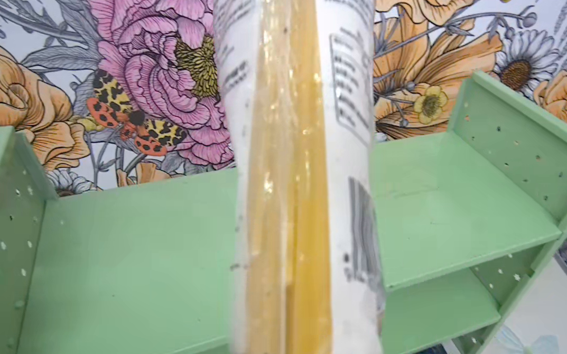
What depth would a depth sensor at the camera report for the point at (334, 266), in inches?
2.8 in.
How far away from the viewer does the point at (557, 141) sit, in inches?
13.7 in.
What distance separates the point at (443, 210) from the camera, in inches?
14.6 in.
Which is the more faraway one, the point at (183, 162) or the point at (508, 274)?
The point at (183, 162).
Where along the depth axis is the point at (15, 50), counting from the camera, in inches?
22.1 in.
What depth does the camera see the point at (48, 112) at, in inches?
24.2 in.
